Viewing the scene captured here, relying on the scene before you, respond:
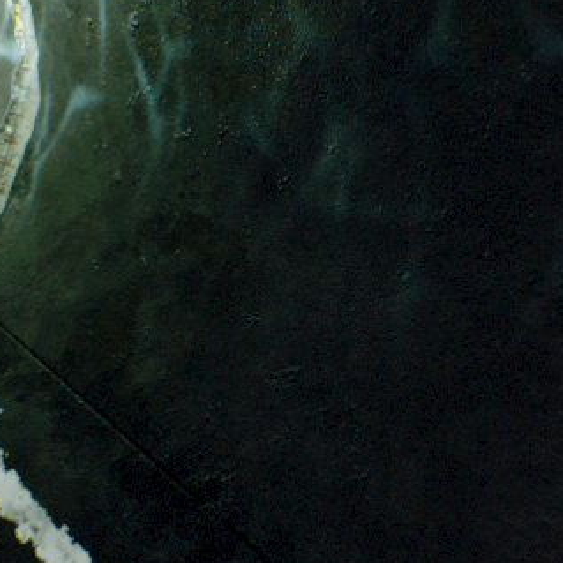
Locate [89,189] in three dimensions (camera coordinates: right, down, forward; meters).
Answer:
(-0.96, -0.46, 3.02)

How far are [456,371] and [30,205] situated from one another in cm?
267

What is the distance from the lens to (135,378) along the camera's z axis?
2.43m

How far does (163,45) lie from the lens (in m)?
2.56

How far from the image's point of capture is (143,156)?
2732mm

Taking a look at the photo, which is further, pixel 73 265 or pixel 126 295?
pixel 73 265

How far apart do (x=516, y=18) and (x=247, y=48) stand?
3.50 ft

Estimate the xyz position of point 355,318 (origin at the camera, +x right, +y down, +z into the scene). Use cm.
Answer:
(26, 13, 187)

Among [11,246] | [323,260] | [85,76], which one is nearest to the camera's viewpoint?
[323,260]

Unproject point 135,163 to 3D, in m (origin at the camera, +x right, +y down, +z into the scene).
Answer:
(-0.67, -0.55, 2.78)

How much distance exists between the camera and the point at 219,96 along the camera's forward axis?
235 cm

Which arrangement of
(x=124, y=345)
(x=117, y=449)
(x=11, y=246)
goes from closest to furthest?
(x=117, y=449)
(x=124, y=345)
(x=11, y=246)

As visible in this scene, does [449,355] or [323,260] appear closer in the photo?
[449,355]

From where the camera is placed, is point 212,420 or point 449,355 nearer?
point 449,355

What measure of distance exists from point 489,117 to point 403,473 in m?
1.07

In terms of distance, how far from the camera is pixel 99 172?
9.77ft

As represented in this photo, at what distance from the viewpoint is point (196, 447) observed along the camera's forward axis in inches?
83.3

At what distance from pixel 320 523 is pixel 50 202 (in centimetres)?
235

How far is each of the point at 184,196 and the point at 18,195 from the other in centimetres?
146

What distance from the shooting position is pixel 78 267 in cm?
293

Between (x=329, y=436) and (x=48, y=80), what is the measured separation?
2.64 m

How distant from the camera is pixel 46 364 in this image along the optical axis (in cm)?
276

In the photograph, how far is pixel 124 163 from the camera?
2.84 m
